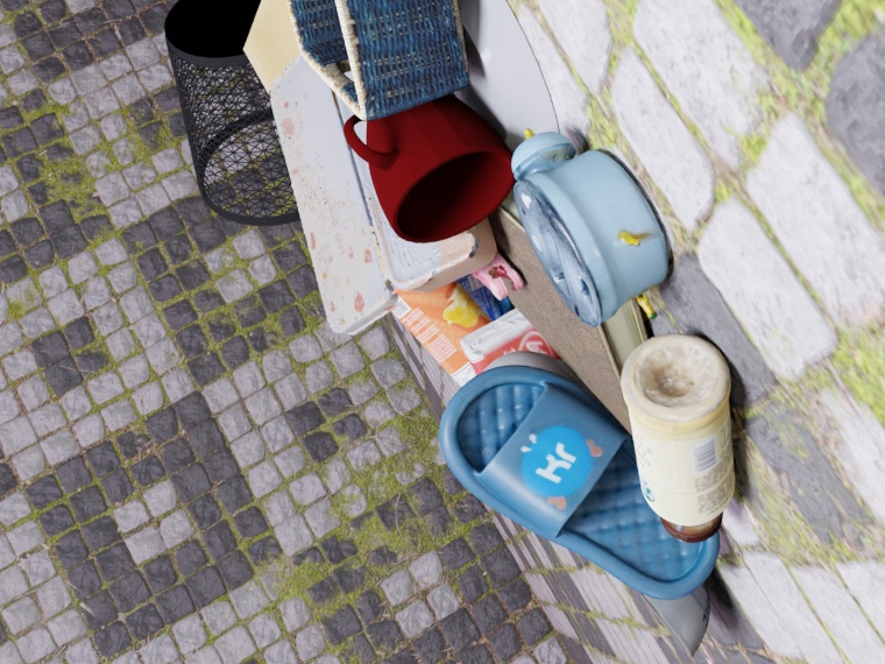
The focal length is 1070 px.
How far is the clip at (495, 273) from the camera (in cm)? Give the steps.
Edge pixels: (494, 253), (524, 285)
True span ≈ 3.1 cm
Apparent span = sqrt((524 - 494)^2 + (285 - 253)^2) = 44 px
Distance = focal length * true span / apparent span = 1070 * 3.1 / 44 = 75.4 cm
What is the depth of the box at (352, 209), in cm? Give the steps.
Edge pixels: (296, 59), (418, 289)
True span ≈ 18.9 cm
Apparent span = sqrt((418 - 296)^2 + (289 - 59)^2) = 260 px
Distance = focal length * true span / apparent span = 1070 * 18.9 / 260 = 77.8 cm
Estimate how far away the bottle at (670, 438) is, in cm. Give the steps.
Edge pixels: (666, 335), (704, 539)
True span ≈ 12.0 cm
Apparent span = sqrt((704 - 666)^2 + (539 - 335)^2) = 208 px
Distance = focal length * true span / apparent span = 1070 * 12.0 / 208 = 61.7 cm
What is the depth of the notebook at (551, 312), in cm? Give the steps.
Edge pixels: (501, 207), (628, 426)
True span ≈ 17.9 cm
Apparent span = sqrt((628 - 501)^2 + (426 - 207)^2) = 253 px
Distance = focal length * true span / apparent span = 1070 * 17.9 / 253 = 75.7 cm
